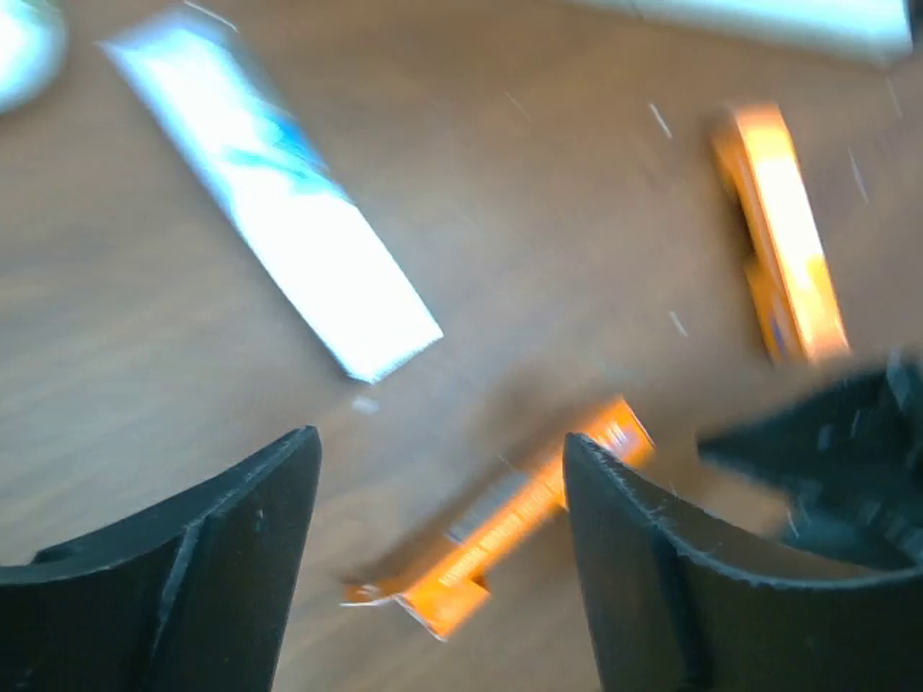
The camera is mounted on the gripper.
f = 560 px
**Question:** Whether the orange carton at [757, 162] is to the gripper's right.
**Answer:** yes

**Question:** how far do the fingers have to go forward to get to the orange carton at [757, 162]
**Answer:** about 263 mm

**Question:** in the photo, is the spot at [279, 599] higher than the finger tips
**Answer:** no

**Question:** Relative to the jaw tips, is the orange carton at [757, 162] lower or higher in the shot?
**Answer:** higher

